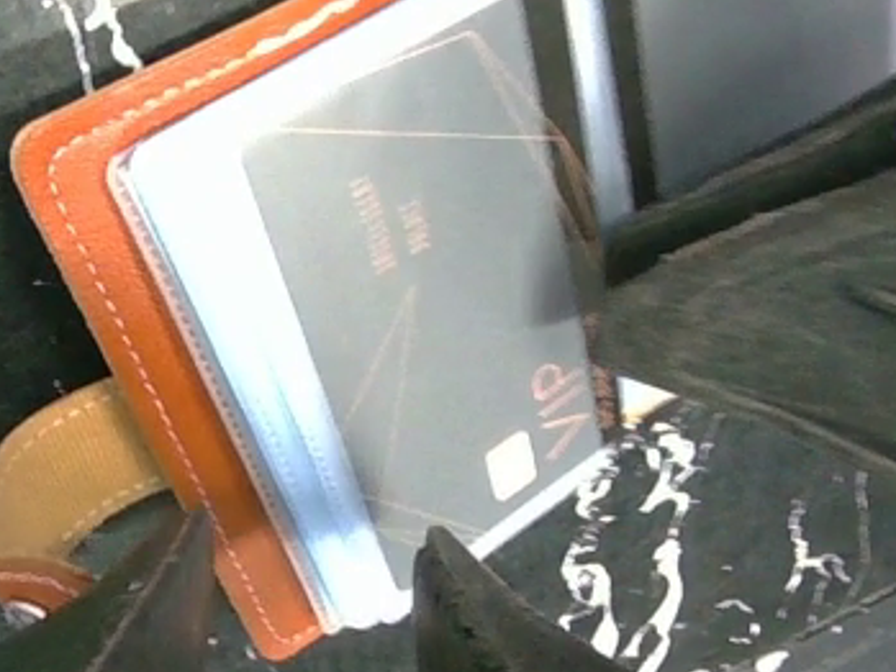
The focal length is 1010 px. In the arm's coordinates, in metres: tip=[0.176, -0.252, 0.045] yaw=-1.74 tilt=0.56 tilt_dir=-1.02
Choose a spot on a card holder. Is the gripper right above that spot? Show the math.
Card holder: at (129, 434)
Where the gripper would land: (283, 509)
Error right in the picture ≈ -0.020 m
Error up in the picture ≈ 0.013 m
Picture right, in the arm's axes = (cos(yaw), sin(yaw)) = (cos(-1.74), sin(-1.74)) = (-0.168, -0.986)
Picture up, in the arm's axes = (-sin(yaw), cos(yaw)) = (0.986, -0.168)
Move = error right × picture right + error up × picture up = -0.020 × (-0.168, -0.986) + 0.013 × (0.986, -0.168) = (0.016, 0.018) m
New position = tip + move = (0.176, -0.252) + (0.016, 0.018) = (0.192, -0.234) m
Length of the move = √(0.016² + 0.018²) = 0.024 m
Lined up (within 0.02 m)? 0.024 ≥ 0.02, so no
